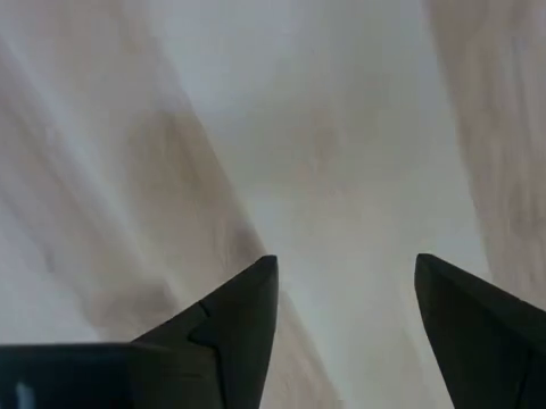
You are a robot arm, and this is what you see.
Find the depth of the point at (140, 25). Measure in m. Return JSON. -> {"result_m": 0.127}
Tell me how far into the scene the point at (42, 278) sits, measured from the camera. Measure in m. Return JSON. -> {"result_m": 0.157}
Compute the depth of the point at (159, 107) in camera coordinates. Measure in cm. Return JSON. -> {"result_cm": 13.6}
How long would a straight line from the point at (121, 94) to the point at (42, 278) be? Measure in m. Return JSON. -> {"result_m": 0.082}
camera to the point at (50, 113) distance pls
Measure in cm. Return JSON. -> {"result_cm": 13.6}
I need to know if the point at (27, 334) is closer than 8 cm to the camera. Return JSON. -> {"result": false}
